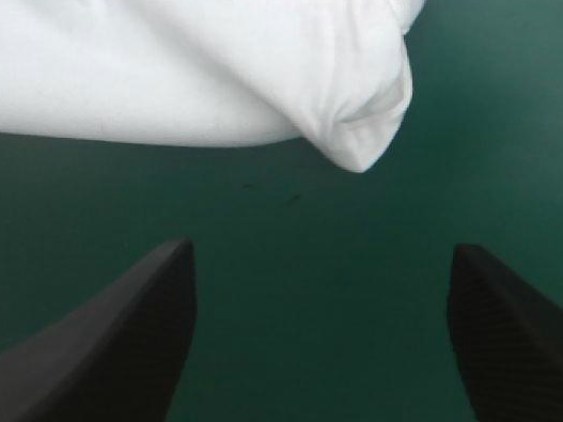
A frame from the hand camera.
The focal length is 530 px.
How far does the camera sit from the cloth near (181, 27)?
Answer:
It's about 182 mm away.
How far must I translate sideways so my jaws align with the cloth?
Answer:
About 48 mm left.
